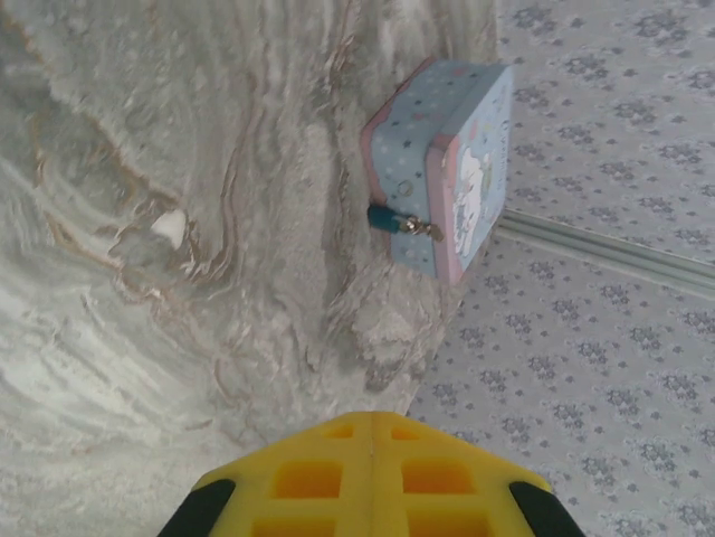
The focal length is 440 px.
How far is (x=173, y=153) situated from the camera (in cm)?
21.7

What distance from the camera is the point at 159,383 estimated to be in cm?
25.9

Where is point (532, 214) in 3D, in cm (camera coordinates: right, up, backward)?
(32.7, 10.6, -84.5)

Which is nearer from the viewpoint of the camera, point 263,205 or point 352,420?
point 352,420

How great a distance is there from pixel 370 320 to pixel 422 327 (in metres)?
0.183

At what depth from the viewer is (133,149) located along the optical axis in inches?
7.84

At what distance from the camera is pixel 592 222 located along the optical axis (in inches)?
30.49

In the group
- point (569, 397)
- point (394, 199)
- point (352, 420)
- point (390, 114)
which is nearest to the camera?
point (352, 420)

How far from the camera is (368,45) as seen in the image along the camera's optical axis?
316mm

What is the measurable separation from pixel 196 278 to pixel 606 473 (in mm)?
691

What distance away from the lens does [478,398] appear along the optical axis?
765 millimetres

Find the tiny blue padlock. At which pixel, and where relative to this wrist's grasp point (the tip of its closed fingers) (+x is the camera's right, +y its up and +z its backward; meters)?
[390,217], offset (0.023, 0.081, -0.296)

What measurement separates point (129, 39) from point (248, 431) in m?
0.285

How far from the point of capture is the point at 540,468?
0.692 metres

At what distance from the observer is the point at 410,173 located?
0.342 meters

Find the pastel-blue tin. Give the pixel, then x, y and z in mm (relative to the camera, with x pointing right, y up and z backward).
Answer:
(447, 168), at (62, 74, -321)

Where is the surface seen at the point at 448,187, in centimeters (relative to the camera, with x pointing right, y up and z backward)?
(6.6, 6.3, -33.6)

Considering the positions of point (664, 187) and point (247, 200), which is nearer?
point (247, 200)

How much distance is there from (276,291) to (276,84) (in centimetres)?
14.2
